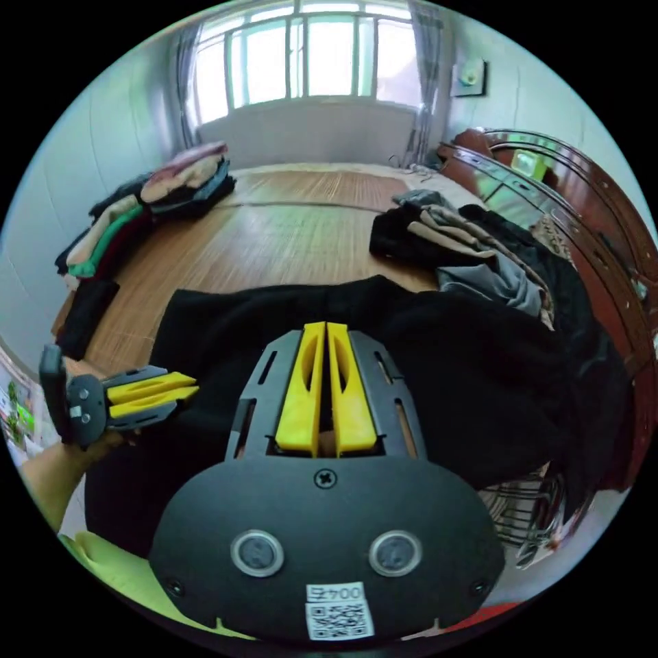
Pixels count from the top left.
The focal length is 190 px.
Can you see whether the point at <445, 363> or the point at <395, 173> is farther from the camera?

point at <395, 173>

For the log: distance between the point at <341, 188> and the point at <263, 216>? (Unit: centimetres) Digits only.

46.4

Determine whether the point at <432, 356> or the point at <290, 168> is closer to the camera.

point at <432, 356>

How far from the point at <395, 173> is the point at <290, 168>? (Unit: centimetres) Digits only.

77.7

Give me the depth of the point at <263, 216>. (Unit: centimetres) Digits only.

61.9

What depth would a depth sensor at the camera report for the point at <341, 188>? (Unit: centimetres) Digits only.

80.2

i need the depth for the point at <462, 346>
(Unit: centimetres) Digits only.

28.2

